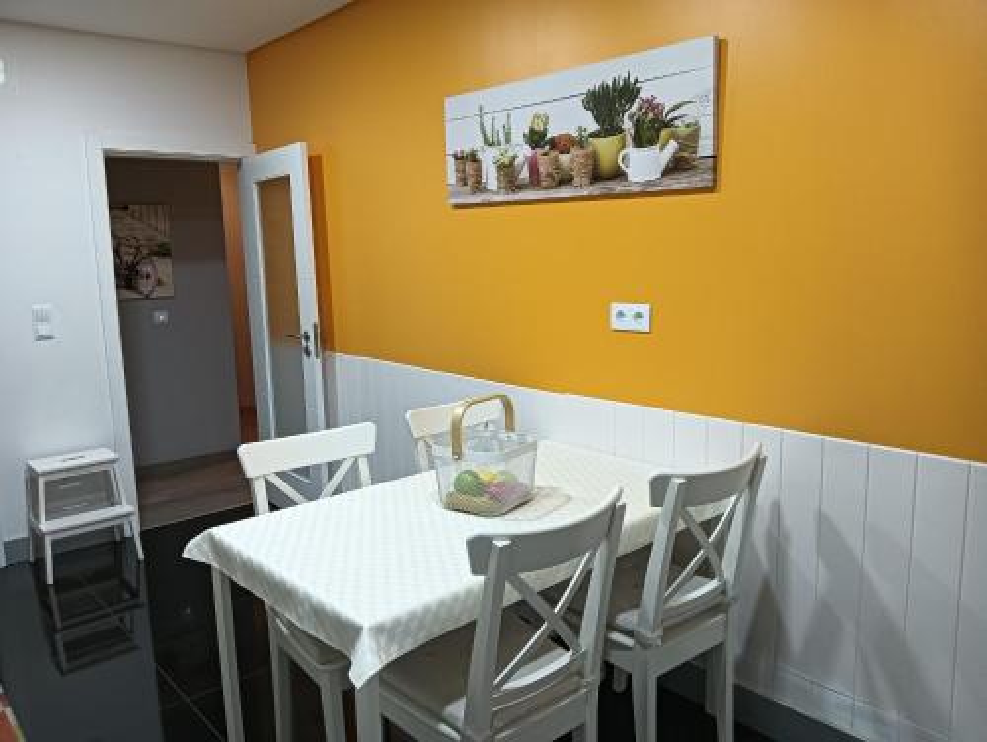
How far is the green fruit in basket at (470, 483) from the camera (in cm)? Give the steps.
Opposite edges: (453, 485), (485, 485)
True span ≈ 8.1 cm
Span in pixels = 485 − 453 = 32 px
Focal length ≈ 770 px
Depth = focal length × true span ÷ span in pixels = 770 × 8.1 ÷ 32 = 194.9 cm
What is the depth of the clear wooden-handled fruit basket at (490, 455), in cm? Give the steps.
Opposite edges: (486, 395), (486, 516)
True span ≈ 31.0 cm
Span in pixels = 516 − 395 = 121 px
Depth = focal length × true span ÷ span in pixels = 770 × 31.0 ÷ 121 = 197.3 cm
